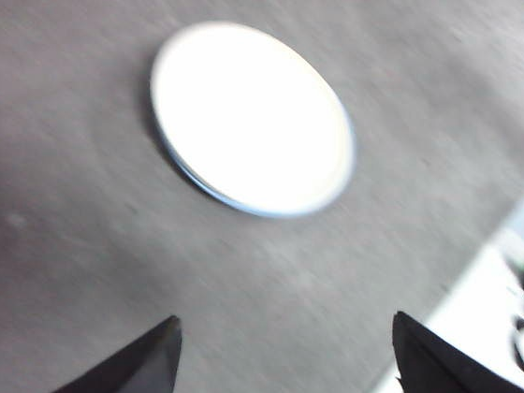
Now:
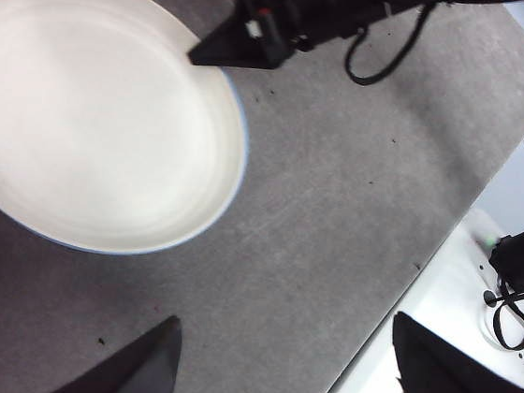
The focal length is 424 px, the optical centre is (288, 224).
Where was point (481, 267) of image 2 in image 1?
[511, 291]
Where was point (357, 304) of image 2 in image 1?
[383, 328]
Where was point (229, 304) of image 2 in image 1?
[255, 325]
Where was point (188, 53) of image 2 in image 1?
moved
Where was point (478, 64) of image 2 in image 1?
[514, 79]
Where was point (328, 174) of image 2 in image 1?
[357, 195]
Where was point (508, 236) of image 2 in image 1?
out of view
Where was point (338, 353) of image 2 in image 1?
[361, 377]
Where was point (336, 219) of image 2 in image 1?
[363, 240]
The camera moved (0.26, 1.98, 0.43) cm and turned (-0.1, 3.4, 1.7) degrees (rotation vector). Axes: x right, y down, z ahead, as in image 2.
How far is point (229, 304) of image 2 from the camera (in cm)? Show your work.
Same point in image 1: (255, 325)
Lens distortion: small
Without the rotation = (255, 325) rotated by (0.1, -3.4, -1.7) degrees = (233, 326)
Disparity in y = 326 - 304 = 22 px
Pixels from centre = 326 - 224 = 102 px
Depth = (focal length * move down - pixels from centre * move ahead) / disparity = (424 * 1.98 - 102 * 0.43) / 22 = (839.52 - 43.86) / 22 = 795.66 / 22 = 36.2 cm
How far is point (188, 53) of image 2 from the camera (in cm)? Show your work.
Same point in image 1: it moved, so can't triangulate
Estimated depth ≈ 32.1 cm
